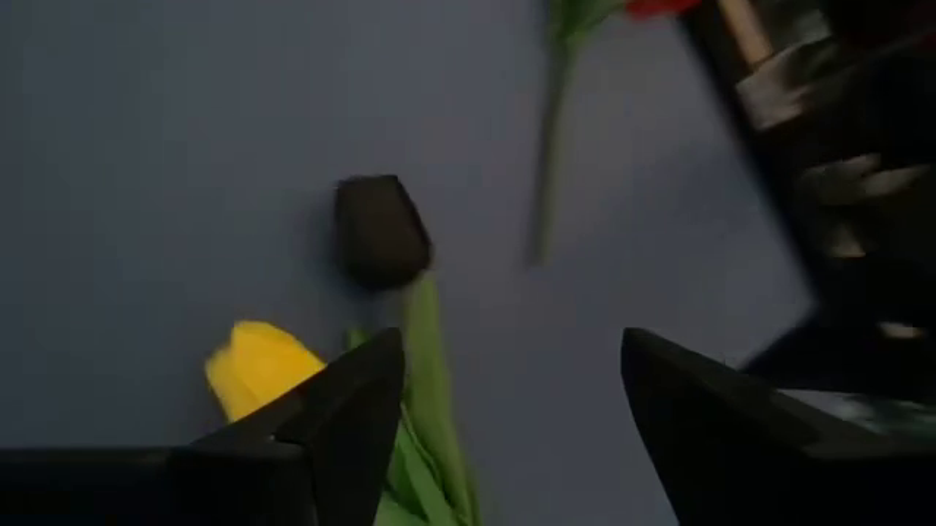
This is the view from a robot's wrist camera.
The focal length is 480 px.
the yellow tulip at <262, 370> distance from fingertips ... 8 centimeters.
